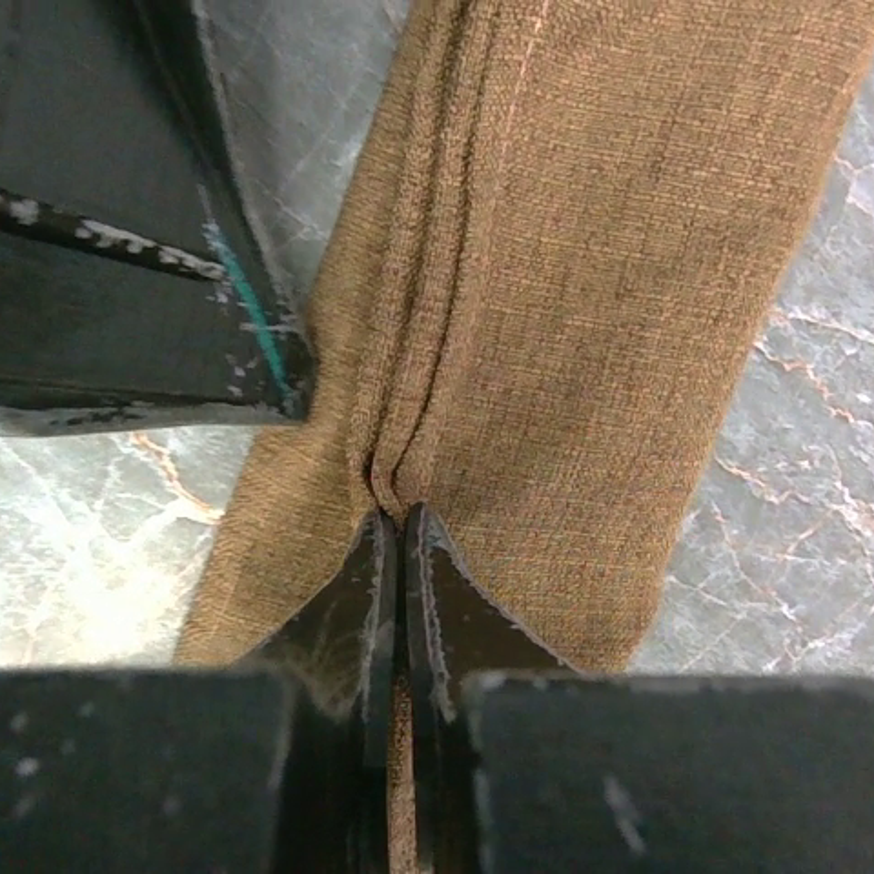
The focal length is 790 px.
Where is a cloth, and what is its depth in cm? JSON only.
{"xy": [607, 132], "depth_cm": 14.1}
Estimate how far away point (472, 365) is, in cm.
14.7
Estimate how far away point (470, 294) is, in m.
0.141
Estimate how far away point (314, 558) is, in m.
0.155
